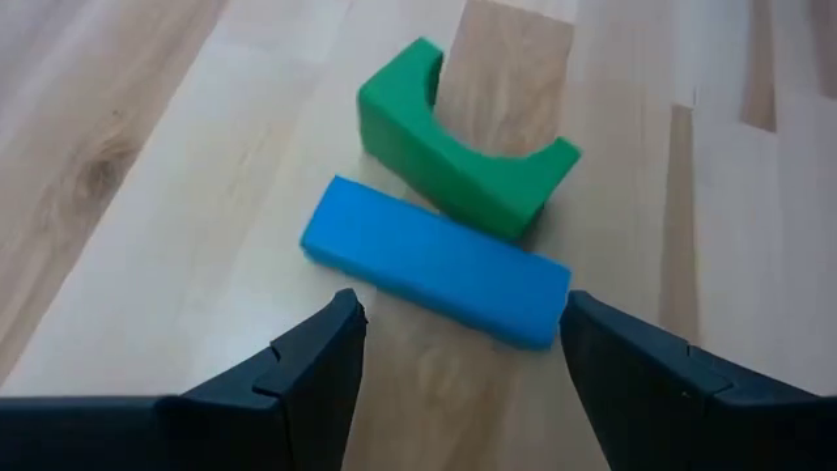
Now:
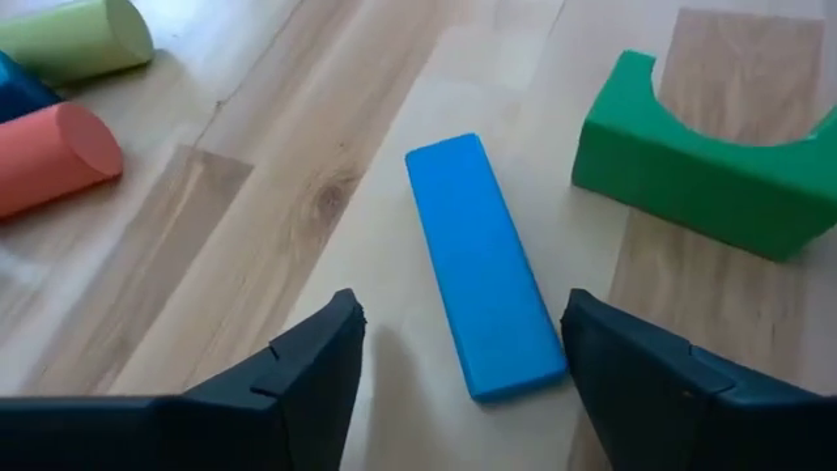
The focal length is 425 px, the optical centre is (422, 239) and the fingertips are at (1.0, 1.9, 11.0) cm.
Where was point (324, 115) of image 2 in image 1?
[93, 77]
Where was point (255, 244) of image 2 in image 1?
[2, 227]
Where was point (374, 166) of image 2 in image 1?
[154, 138]
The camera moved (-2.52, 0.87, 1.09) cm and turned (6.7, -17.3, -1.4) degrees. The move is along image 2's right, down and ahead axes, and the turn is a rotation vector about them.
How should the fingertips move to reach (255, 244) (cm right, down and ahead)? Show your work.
Same point in image 1: (2, 227)
Lens distortion: small
Without the rotation = (2, 227) rotated by (-6.7, 17.3, 1.4) degrees = (201, 268)
Parallax in x = 201 - 255 = -54 px
Pixels from centre = 201 - 422 = -221 px
Depth = (focal length * move right - pixels from centre * move ahead) / parallax = (425 * (-2.52) - (-221) * 1.09) / (-54) = (-1071 - (-240.89)) / (-54) = -830.11 / (-54) = 15.4 cm
Right of the camera = (x - centre x) * depth / focal length = (255 - 422) * 15.4 / 425 = -6.1 cm
Down from the camera = (y - centre y) * depth / focal length = (244 - 239) * 15.4 / 425 = 0.2 cm
From the fingertips = (right, down, depth) - fingertips = (-6.1, 0.2, 15.4) - (1.0, 1.9, 11.0) = (-7.1, -1.7, 4.4) cm
Would closing now pinch that exact spot? no
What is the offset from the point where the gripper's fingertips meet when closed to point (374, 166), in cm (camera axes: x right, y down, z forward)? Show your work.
Same point in image 1: (154, 138)
Lens distortion: small
Without the rotation = (154, 138) rotated by (-6.7, 17.3, 1.4) degrees = (313, 195)
Parallax in x = 313 - 374 = -61 px
Pixels from centre = 313 - 422 = -109 px
Depth = (focal length * move right - pixels from centre * move ahead) / parallax = (425 * (-2.52) - (-109) * 1.09) / (-61) = (-1071 - (-118.81)) / (-61) = -952.19 / (-61) = 15.6 cm
Right of the camera = (x - centre x) * depth / focal length = (374 - 422) * 15.6 / 425 = -1.8 cm
Down from the camera = (y - centre y) * depth / focal length = (166 - 239) * 15.6 / 425 = -2.7 cm
From the fingertips = (right, down, depth) - fingertips = (-1.8, -2.7, 15.6) - (1.0, 1.9, 11.0) = (-2.8, -4.6, 4.6) cm
Would closing now pinch that exact spot? no
